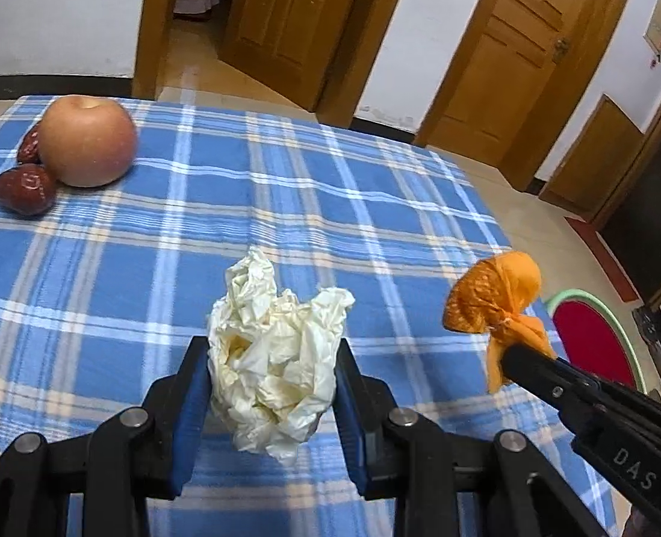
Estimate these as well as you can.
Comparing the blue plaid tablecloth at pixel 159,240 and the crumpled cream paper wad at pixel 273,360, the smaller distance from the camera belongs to the crumpled cream paper wad.
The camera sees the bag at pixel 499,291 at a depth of 16.7cm.
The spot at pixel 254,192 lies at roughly 27.9cm from the camera.
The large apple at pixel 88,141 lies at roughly 18.9cm from the camera.
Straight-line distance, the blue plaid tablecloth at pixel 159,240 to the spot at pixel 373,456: 19.7cm.
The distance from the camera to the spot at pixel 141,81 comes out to 125.2cm.
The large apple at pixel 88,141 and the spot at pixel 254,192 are 13.2cm apart.
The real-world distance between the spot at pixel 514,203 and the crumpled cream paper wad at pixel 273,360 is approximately 224.3cm.
